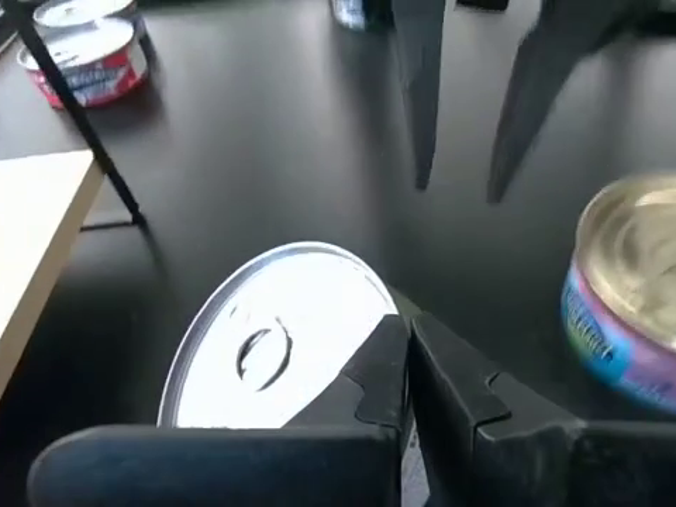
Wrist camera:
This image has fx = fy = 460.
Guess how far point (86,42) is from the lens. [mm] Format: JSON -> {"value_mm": 369}
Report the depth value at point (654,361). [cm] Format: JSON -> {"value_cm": 13}
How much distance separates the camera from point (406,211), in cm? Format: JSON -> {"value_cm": 24}
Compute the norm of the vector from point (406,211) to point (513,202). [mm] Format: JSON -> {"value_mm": 57}
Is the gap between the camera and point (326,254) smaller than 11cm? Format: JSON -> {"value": false}
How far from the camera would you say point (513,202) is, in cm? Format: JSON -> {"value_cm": 24}
